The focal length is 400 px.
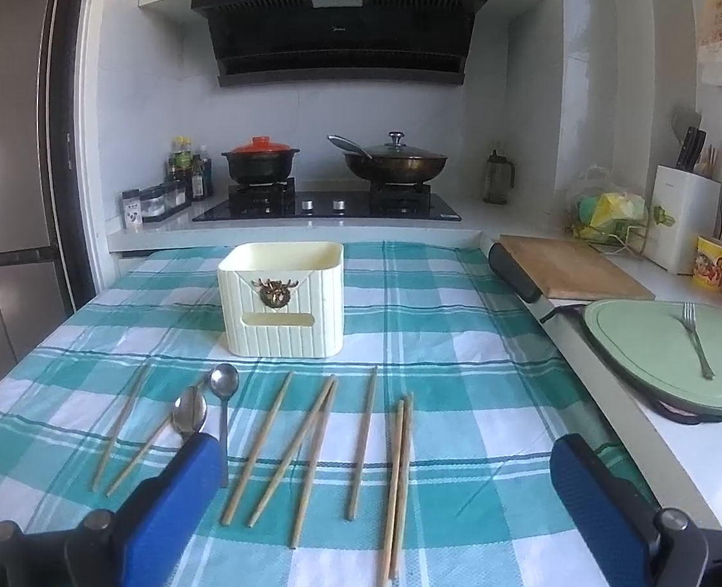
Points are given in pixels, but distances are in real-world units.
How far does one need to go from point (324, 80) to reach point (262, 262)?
104.7 centimetres

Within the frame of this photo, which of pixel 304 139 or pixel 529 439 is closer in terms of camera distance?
pixel 529 439

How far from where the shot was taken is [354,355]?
20.88 inches

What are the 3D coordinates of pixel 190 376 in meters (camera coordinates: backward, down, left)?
(-0.480, 0.106, 0.225)

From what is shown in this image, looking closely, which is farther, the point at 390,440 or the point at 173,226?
the point at 173,226

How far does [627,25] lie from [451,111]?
2.440 feet

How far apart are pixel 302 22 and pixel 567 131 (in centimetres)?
89.8

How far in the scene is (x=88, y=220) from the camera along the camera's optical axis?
882 mm

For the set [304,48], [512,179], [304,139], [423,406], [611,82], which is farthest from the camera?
[304,139]

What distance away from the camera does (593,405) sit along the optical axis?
40.4cm

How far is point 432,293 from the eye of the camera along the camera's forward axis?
28.39 inches

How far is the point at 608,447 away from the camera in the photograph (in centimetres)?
34.1

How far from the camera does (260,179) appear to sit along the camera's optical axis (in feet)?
3.826

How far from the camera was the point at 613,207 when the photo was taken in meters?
0.771

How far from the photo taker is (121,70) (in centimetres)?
89.6

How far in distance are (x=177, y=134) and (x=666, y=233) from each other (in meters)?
1.643

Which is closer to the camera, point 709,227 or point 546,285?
point 546,285

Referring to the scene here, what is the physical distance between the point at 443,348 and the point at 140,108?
1.203m

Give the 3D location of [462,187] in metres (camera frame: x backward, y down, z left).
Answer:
(-1.463, -0.411, -0.387)

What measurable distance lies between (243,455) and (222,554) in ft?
0.387

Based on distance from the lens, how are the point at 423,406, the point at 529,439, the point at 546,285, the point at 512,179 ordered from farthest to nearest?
the point at 512,179
the point at 546,285
the point at 423,406
the point at 529,439

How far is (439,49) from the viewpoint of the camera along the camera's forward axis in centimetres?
114.4

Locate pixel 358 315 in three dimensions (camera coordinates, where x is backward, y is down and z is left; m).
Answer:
(-0.648, 0.035, 0.005)
